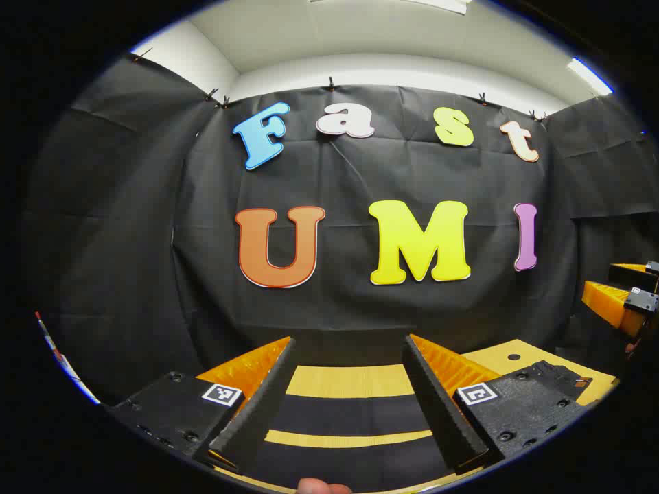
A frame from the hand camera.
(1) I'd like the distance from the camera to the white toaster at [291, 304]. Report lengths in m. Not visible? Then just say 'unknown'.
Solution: unknown
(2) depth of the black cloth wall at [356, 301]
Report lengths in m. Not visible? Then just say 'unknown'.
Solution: 0.664 metres.
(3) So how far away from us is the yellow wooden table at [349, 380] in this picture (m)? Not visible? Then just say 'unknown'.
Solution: 0.557 metres.
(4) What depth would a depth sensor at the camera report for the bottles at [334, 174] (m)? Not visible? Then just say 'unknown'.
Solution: unknown
